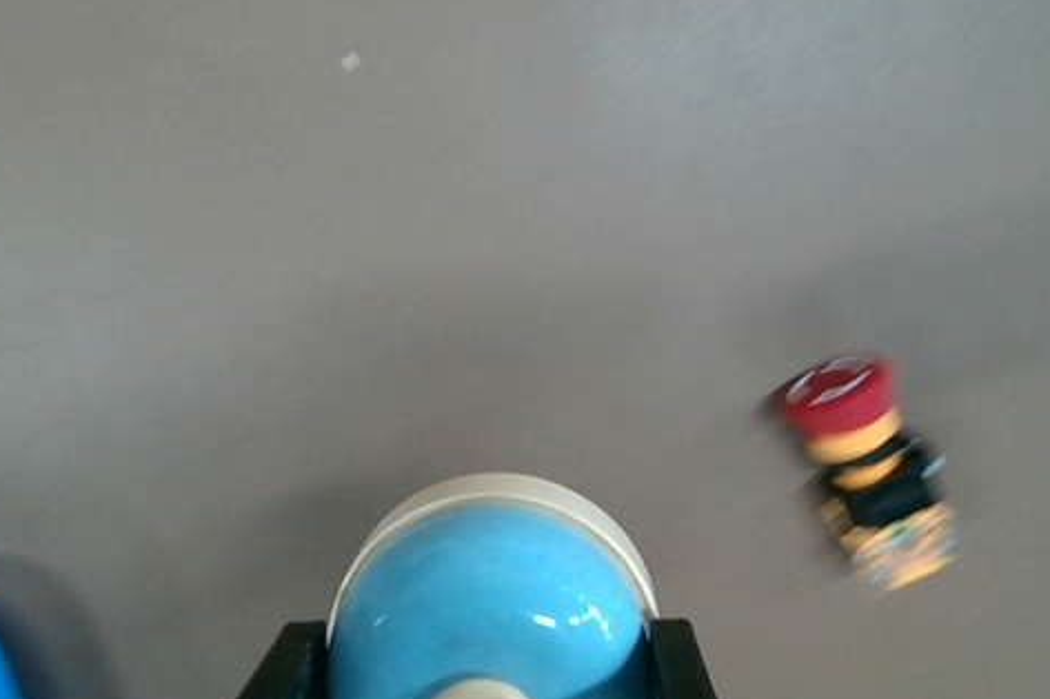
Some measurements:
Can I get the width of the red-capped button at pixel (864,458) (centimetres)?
4.2 centimetres.
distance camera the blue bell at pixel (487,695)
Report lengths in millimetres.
131 millimetres.
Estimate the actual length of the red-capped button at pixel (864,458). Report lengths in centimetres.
8.4 centimetres.
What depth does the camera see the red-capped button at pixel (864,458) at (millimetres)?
295 millimetres.
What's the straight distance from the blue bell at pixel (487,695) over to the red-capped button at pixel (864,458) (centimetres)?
20.3 centimetres.
